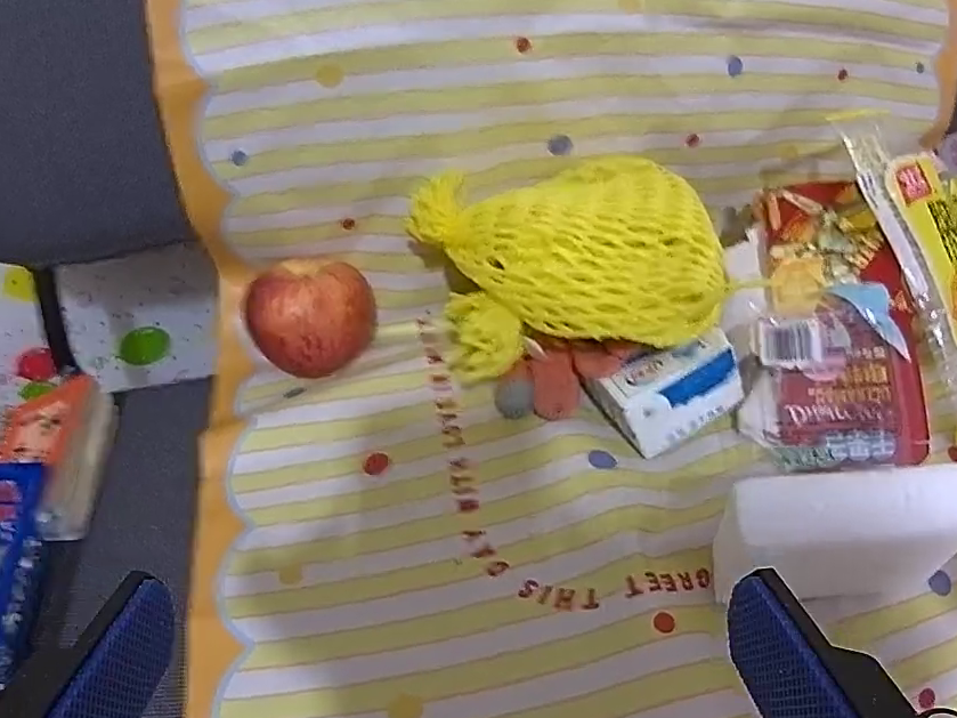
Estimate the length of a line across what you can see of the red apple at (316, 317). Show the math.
Physical span ~ 7.9 cm
Endpoints: (248, 330), (375, 307)
Span in the image = sqrt((375 - 248)**2 + (330 - 307)**2) = 129 px
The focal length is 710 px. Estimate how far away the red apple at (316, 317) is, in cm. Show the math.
Depth = focal length * physical span / span in the image = 710 * 7.9 / 129 = 43.5 cm
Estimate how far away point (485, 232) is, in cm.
36.0
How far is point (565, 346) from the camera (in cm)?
36.1
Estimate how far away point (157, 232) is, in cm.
41.1
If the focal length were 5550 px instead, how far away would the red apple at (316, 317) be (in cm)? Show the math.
Depth = focal length * physical span / span in the image = 5550 * 7.9 / 129 = 339.9 cm
